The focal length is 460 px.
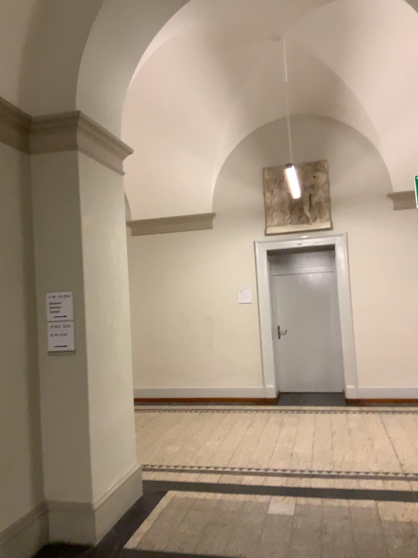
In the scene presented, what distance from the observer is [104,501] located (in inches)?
132

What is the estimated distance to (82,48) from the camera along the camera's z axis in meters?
3.40

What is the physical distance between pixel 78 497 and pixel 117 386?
85 centimetres

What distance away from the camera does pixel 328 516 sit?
3.39m

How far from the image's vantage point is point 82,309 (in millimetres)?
3271

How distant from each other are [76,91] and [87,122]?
25 centimetres

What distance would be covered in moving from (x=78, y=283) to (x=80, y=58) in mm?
1656

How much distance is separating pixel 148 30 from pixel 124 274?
81.2 inches

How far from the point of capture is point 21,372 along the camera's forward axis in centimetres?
319

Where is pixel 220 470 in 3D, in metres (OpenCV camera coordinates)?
(0.11, 1.89, 4.41)

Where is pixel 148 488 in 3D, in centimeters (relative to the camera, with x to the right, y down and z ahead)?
(-53, 189, 407)

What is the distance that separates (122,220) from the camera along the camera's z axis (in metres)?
4.09

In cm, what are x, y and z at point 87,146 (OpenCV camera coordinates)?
(-93, -98, 357)

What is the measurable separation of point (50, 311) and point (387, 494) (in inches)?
118

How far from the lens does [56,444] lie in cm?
324

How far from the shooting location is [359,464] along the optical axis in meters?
4.32

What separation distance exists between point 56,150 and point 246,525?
3.03m

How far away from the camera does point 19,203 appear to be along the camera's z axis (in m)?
3.28
